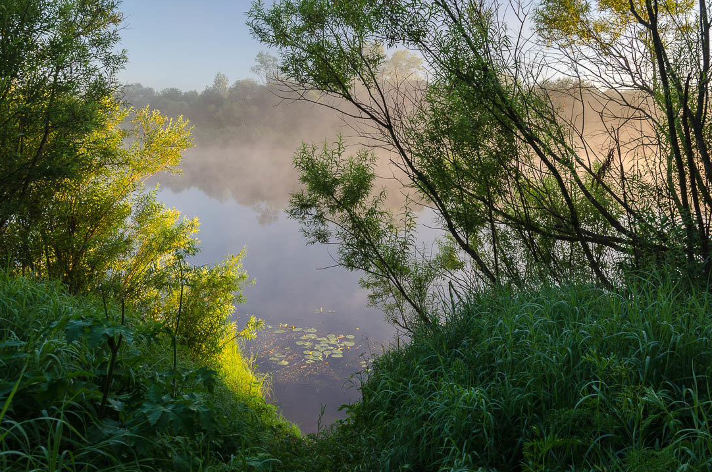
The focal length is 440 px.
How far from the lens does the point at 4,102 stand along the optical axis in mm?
3671

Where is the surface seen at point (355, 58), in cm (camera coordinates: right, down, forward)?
(-1, -187, 457)

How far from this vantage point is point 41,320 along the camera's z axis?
2341 millimetres

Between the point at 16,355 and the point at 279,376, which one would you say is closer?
the point at 16,355

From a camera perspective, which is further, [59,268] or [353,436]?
[59,268]

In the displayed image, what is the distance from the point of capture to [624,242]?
3.57 m

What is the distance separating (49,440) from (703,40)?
4.43m

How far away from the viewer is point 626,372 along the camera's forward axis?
1.81m

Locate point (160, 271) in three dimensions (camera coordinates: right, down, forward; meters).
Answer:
(-2.82, 0.51, 6.42)

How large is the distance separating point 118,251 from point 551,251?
17.9 ft

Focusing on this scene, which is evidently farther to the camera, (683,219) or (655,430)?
(683,219)

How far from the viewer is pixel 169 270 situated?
21.7 ft

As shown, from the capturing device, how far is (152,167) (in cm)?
715

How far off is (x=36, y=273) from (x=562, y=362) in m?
5.12

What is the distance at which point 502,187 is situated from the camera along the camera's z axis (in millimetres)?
4366

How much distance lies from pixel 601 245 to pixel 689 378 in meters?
2.64

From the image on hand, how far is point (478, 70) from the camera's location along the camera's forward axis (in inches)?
141

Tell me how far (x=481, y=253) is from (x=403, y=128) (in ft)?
6.82

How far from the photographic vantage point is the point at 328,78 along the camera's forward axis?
465cm

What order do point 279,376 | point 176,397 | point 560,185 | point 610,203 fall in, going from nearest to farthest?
point 176,397 → point 560,185 → point 610,203 → point 279,376

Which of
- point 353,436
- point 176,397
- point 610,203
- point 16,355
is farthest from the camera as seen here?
point 610,203

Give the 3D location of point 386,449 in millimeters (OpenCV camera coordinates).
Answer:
(165, 1140, 2345)

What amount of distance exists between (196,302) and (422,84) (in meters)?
4.45
